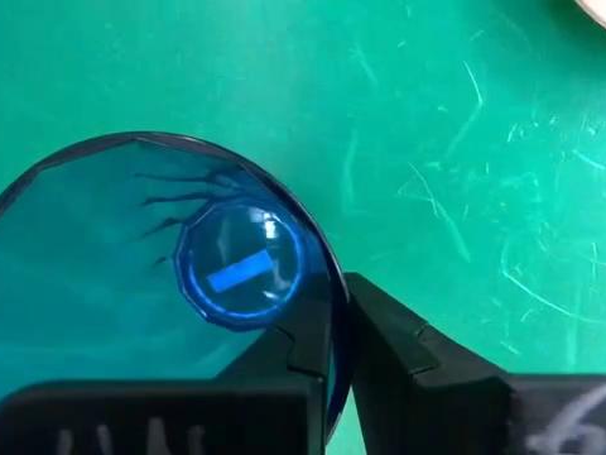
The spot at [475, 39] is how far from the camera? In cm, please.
19.5 centimetres
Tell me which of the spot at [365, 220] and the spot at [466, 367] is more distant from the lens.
the spot at [365, 220]
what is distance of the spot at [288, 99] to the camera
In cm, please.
20.0 centimetres
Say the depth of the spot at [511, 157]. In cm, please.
19.5 centimetres
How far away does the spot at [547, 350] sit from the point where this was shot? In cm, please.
19.6 centimetres
